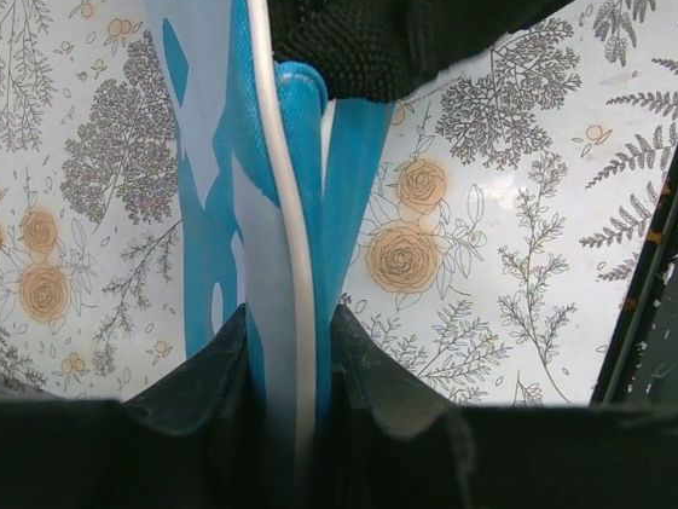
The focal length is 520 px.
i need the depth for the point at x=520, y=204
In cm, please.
27.9
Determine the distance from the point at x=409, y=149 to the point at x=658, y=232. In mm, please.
131
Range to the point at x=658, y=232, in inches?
10.6
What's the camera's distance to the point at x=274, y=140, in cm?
7.3
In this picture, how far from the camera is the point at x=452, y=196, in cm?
28.5
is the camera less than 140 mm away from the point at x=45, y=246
Nope.
